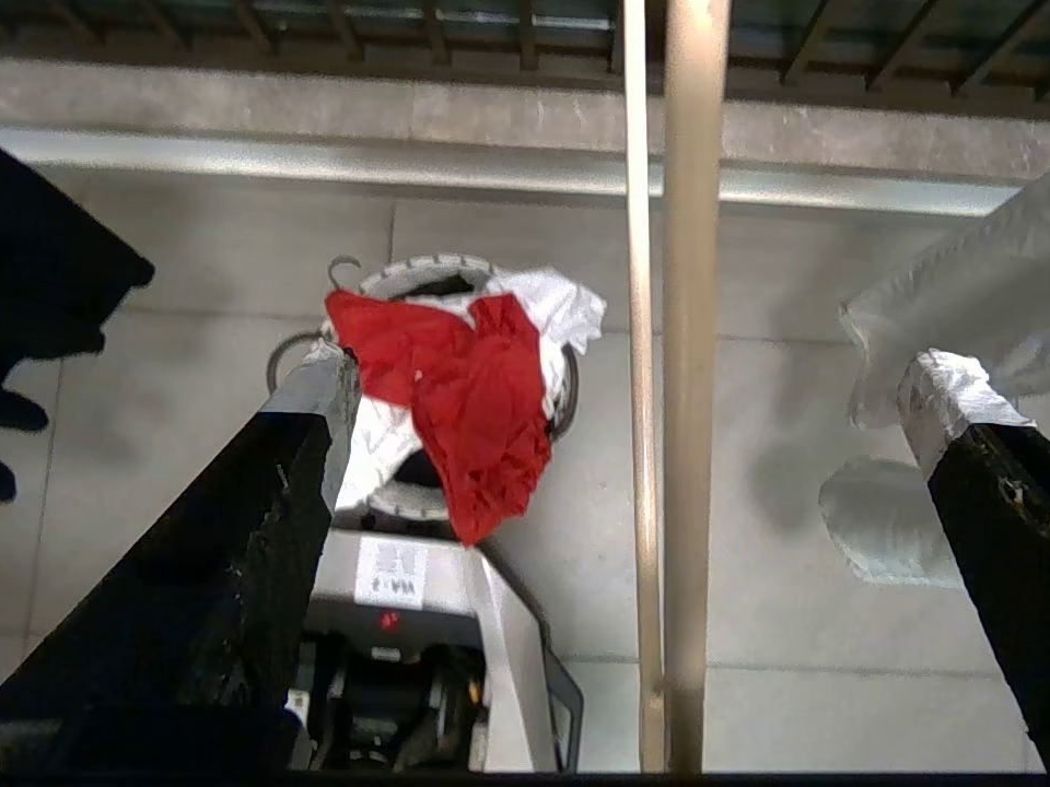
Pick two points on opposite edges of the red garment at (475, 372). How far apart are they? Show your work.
Actual size ≈ 19.1 cm
Opposite edges: (412, 413), (538, 333)
Size in the image = √((538 − 412)² + (413 − 333)²) = 149 px
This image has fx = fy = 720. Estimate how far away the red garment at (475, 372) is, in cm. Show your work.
Distance = focal length × actual size / size in the image = 720 × 19.1 / 149 = 92.3 cm
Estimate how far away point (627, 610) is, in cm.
127.4
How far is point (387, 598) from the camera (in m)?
1.047
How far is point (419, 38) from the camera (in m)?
1.013
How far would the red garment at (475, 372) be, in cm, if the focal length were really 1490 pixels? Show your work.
Distance = focal length × actual size / size in the image = 1490 × 19.1 / 149 = 191.0 cm
